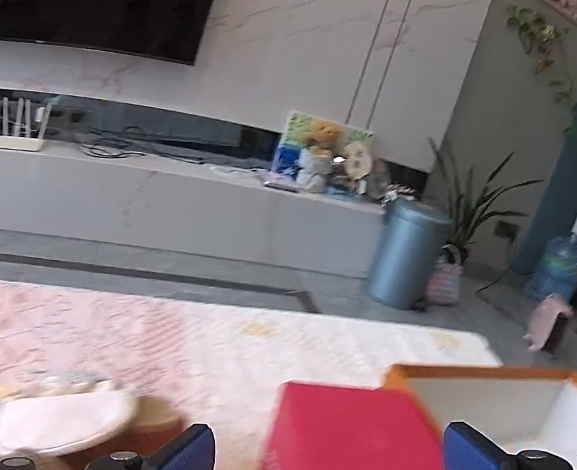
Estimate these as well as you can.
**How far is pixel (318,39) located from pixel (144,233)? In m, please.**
I get 1.01 m.

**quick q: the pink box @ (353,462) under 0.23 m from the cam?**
no

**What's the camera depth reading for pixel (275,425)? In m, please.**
Maybe 0.37 m.

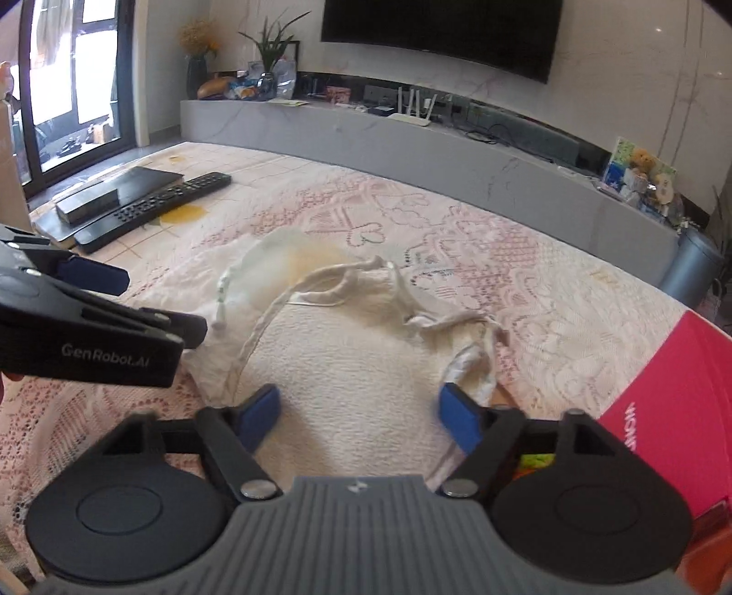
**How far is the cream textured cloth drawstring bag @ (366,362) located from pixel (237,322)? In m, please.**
I get 0.08 m.

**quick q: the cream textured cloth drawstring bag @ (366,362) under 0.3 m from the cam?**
yes

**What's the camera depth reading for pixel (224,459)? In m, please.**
Maybe 0.06 m.

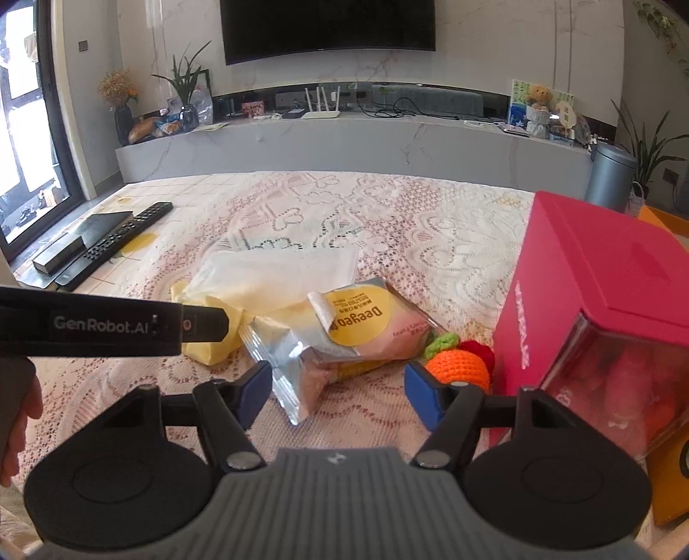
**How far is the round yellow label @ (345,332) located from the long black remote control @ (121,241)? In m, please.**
I get 0.37 m.

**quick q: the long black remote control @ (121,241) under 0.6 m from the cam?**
yes

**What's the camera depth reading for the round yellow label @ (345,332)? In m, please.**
Maybe 0.19 m.

